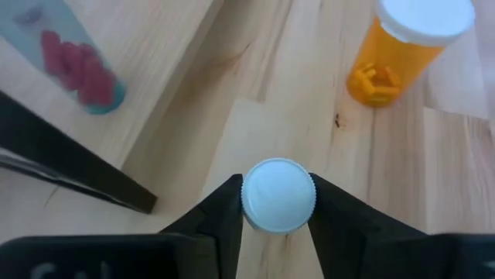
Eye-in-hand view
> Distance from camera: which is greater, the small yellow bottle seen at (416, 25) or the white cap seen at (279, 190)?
the small yellow bottle
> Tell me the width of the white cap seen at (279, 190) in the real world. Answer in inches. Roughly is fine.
1 in
